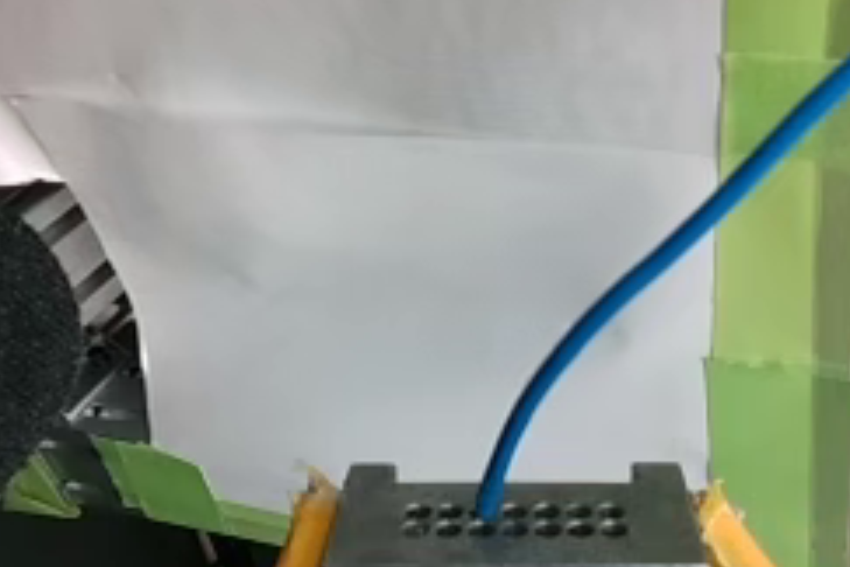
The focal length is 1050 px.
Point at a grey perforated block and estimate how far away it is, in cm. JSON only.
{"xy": [519, 540], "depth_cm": 11.0}
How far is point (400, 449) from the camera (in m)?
0.41
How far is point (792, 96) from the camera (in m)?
0.25
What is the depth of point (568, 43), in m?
0.26
